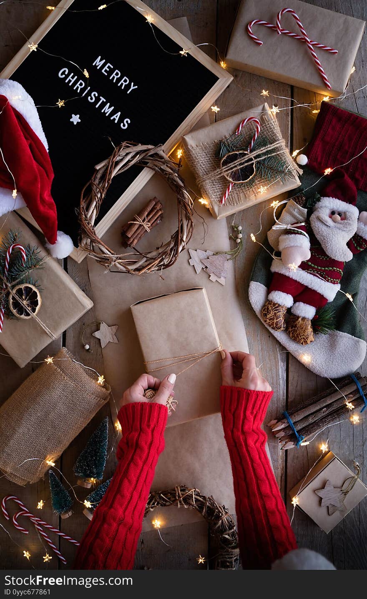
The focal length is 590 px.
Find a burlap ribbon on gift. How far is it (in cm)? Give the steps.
Pixel: (218, 173)
Edges: (197, 180), (285, 146)
Size in the image = sqrt((285 - 197)^2 + (180 - 146)^2) = 94 px
Real size: about 17.2 cm
Distance from the camera = focal length * real size / size in the image = 590 * 17.2 / 94 = 108.0 cm
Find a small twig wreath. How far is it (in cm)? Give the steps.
Pixel: (99, 193)
Edges: (134, 142), (135, 273)
Size in the image = sqrt((135 - 134)^2 + (273 - 142)^2) = 131 px
Real size: about 22.9 cm
Distance from the camera = focal length * real size / size in the image = 590 * 22.9 / 131 = 103.1 cm
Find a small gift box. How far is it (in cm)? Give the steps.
Pixel: (182, 349)
Edges: (165, 295), (202, 415)
Size in the image = sqrt((202 - 165)^2 + (415 - 295)^2) = 126 px
Real size: about 22.8 cm
Distance from the camera = focal length * real size / size in the image = 590 * 22.8 / 126 = 106.8 cm
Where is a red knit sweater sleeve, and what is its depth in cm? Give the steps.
Pixel: (255, 479)
Edges: (237, 388), (267, 567)
Size in the image = sqrt((267 - 237)^2 + (567 - 388)^2) = 181 px
Real size: about 31.0 cm
Distance from the camera = focal length * real size / size in the image = 590 * 31.0 / 181 = 101.0 cm
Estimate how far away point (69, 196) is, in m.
1.071
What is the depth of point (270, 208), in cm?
113.3
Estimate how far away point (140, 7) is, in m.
1.071
